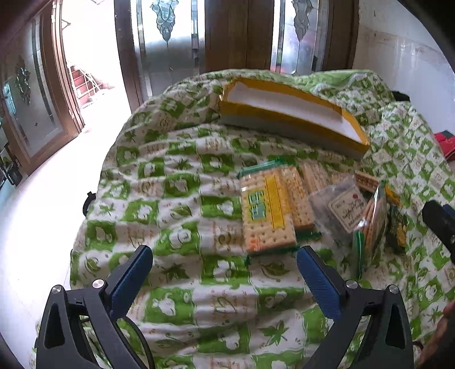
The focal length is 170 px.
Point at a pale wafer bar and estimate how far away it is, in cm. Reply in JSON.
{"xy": [266, 212], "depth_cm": 16.0}
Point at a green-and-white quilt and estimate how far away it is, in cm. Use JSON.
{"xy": [202, 309], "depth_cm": 11.5}
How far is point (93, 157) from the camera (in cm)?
101.6
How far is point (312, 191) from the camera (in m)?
0.20
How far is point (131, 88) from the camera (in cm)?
101.0
